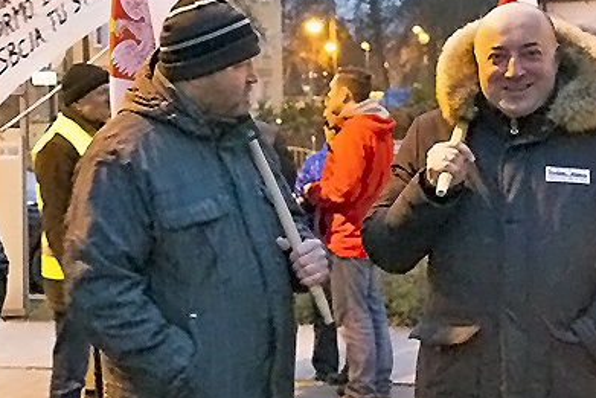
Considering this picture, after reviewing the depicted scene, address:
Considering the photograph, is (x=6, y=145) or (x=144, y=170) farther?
(x=6, y=145)

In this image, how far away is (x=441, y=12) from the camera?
46.5 meters

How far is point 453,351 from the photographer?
12.5 ft

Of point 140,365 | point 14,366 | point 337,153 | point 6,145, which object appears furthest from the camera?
point 6,145

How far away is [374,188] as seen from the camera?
762 cm

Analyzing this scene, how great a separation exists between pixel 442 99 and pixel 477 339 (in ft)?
2.32

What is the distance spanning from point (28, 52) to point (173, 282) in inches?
224

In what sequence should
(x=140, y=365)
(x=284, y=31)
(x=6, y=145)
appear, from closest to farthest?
(x=140, y=365) < (x=6, y=145) < (x=284, y=31)

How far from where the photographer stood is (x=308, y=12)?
57417mm

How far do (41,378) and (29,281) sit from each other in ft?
10.0

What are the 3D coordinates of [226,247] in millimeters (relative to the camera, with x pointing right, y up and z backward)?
(-187, -127, -3450)

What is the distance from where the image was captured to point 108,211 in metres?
3.37

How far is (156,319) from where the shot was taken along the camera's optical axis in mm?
3329

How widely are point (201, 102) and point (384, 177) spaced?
418 cm

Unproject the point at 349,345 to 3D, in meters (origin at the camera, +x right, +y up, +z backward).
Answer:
(0.29, -0.83, -7.61)

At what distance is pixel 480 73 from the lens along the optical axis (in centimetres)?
386

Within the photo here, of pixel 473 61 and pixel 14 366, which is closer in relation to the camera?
pixel 473 61

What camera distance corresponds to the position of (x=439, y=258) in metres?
3.83

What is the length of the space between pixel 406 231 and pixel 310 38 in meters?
55.2

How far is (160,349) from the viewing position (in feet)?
10.9

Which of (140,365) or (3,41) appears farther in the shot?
(3,41)

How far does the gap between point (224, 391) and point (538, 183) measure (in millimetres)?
1054

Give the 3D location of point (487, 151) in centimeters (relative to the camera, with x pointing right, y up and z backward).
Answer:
(53, 14, -383)
